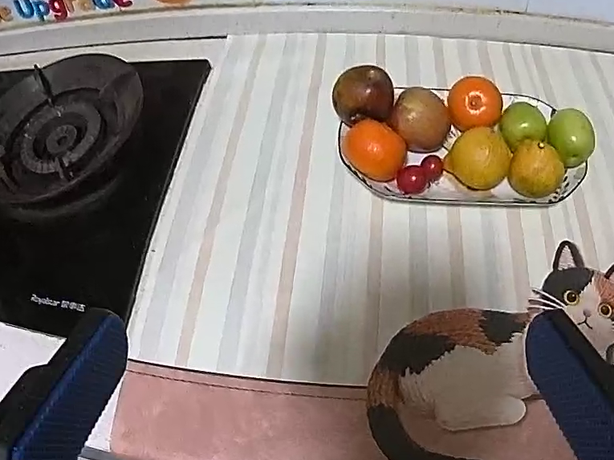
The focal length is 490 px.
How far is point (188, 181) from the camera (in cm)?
53.8
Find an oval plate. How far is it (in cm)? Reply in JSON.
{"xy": [447, 190], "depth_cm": 50.2}
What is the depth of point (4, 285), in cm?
45.4
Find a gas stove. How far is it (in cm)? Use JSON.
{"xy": [14, 205], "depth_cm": 51.8}
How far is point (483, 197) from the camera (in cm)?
49.3
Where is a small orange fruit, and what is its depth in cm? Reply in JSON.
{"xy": [371, 147], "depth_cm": 47.8}
